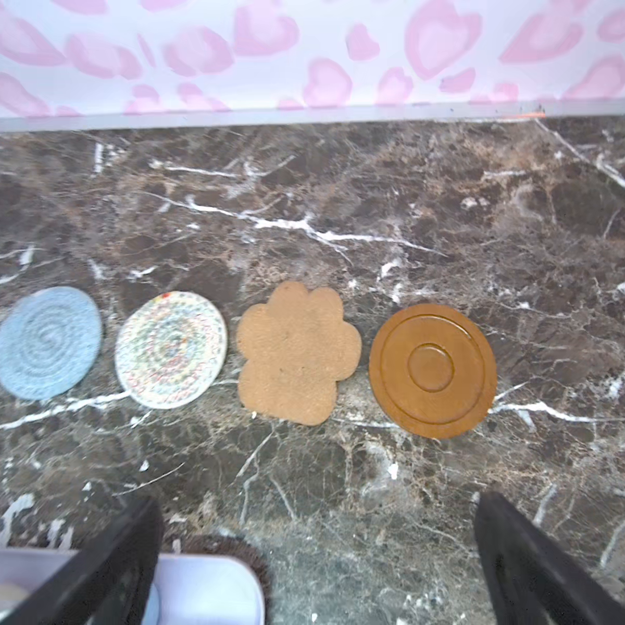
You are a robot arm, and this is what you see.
the brown rimmed disc at <433, 370> width	0.108m
the brown rimmed disc at <433, 370> distance from viewpoint	0.308m
the grey-blue woven round coaster depth (from camera)	0.342m
measured distance the grey-blue woven round coaster at <47, 339> to the brown rimmed disc at <433, 370>	0.367m
